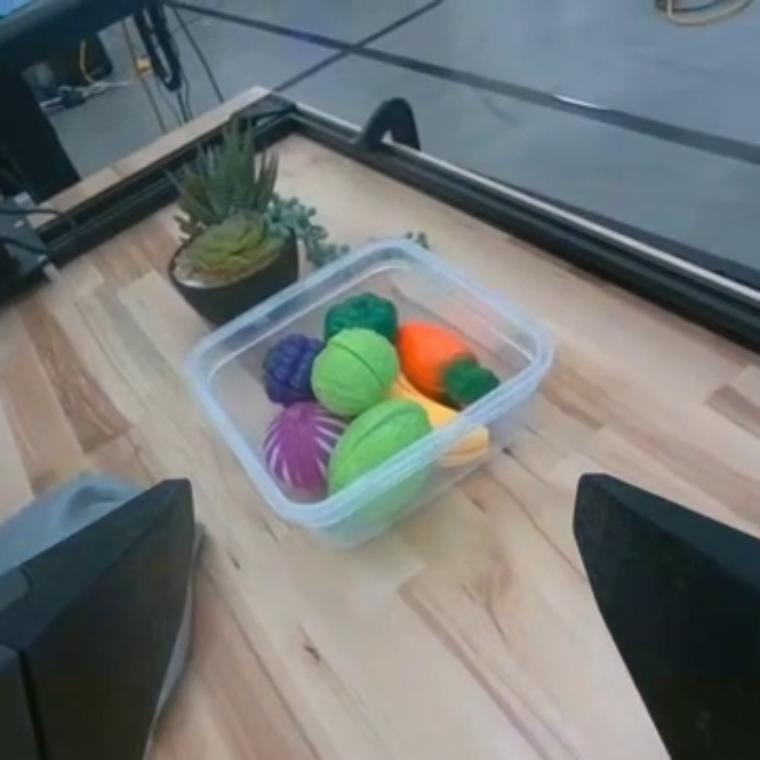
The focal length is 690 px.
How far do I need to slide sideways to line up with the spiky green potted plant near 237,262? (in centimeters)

Left: 7.1 cm.

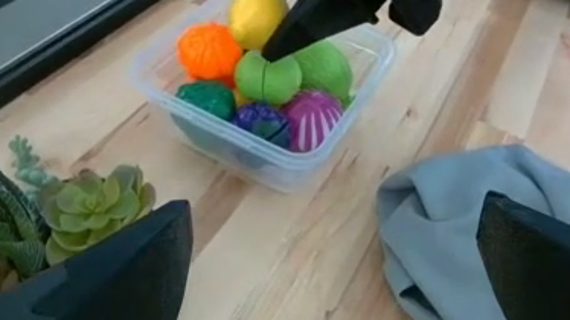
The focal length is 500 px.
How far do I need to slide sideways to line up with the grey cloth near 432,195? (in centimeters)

Right: 8.8 cm.

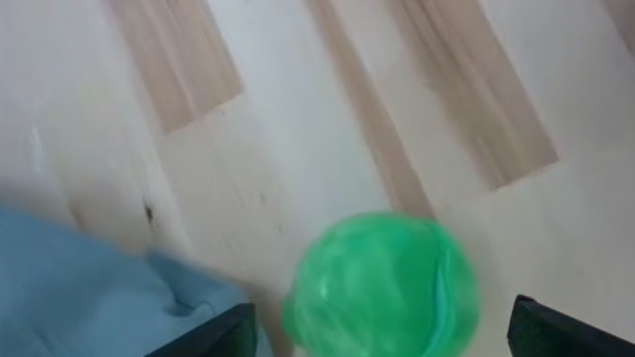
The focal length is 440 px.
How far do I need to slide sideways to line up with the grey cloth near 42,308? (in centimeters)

Left: 10.4 cm.

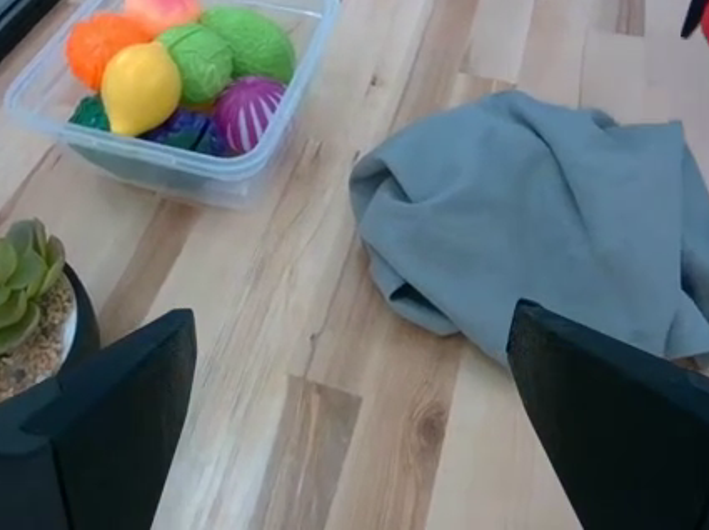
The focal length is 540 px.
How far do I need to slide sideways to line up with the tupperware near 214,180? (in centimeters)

Left: 5.9 cm.

